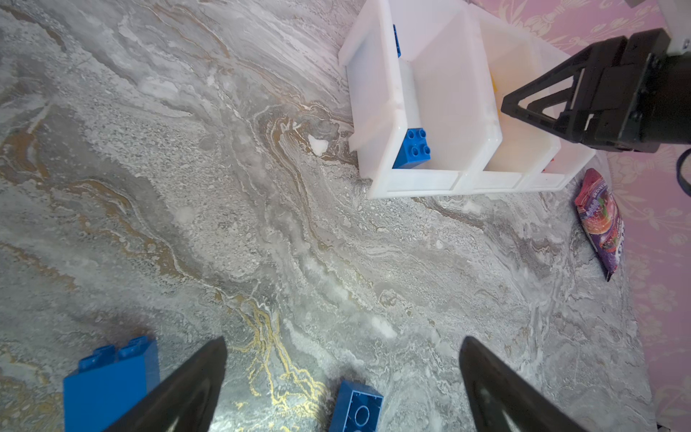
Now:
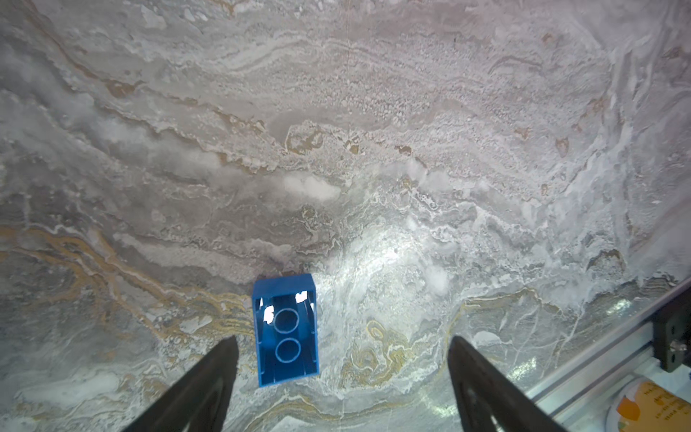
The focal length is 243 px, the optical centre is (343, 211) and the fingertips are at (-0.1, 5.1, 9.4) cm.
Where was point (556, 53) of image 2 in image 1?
[504, 295]
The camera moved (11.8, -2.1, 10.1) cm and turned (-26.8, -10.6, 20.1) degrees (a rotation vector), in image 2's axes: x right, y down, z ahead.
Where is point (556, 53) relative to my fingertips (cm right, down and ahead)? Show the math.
Same point in image 1: (504, 295)
Lens distortion: small, but non-square pixels can throw off triangulation
Depth ≈ 17.6 cm
Right of the camera ≈ 15.5 cm
Down from the camera ≈ -10.8 cm
From the fingertips = (right, down, depth) - fingertips = (15.5, -10.8, 17.6) - (-0.1, 5.1, 9.4) = (15.6, -15.9, 8.2) cm
Between the fingers? no
